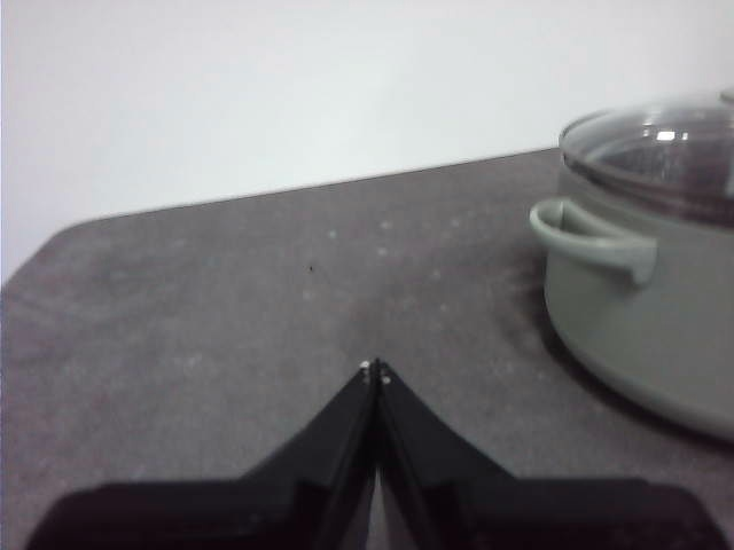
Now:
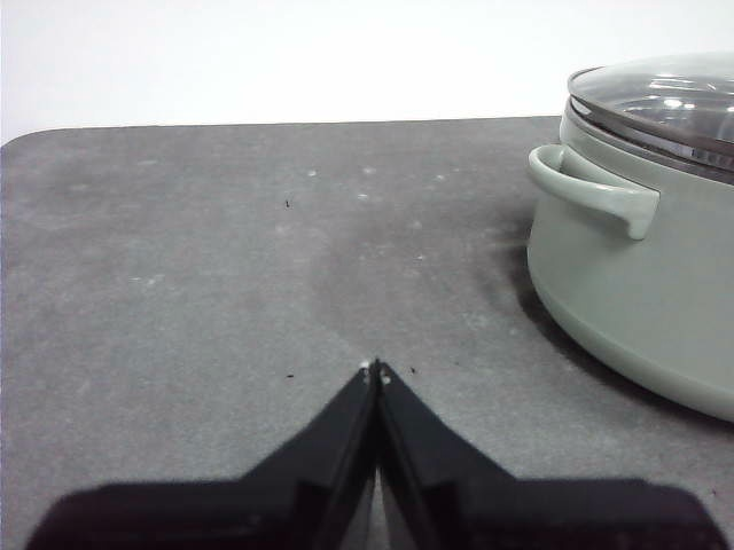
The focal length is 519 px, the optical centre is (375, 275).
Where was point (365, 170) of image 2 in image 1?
[382, 225]
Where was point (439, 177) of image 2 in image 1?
[455, 223]
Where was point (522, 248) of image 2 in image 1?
[541, 289]
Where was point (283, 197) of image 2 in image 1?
[307, 262]
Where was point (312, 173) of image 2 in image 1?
[332, 235]
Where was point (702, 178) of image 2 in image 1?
[696, 228]
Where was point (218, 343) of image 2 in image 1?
[258, 416]
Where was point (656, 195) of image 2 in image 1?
[654, 245]
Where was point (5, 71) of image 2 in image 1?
[42, 172]
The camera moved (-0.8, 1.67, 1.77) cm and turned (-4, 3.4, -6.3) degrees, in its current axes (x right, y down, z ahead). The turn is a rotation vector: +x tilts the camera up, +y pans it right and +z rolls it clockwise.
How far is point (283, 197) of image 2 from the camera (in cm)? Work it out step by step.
Match in image 1: (307, 262)
Lens distortion: small
Without the rotation = (307, 262) rotated by (4, -3.4, 6.3) degrees = (279, 216)
Parallax in y = 216 - 197 = 19 px
Pixels from centre = 216 - 275 = -59 px
Depth = (focal length * move down - pixels from centre * move ahead) / parallax = (519 * 1.67 - (-59) * 1.77) / 19 = (866.73 - (-104.43)) / 19 = 971.16 / 19 = 51.1 cm
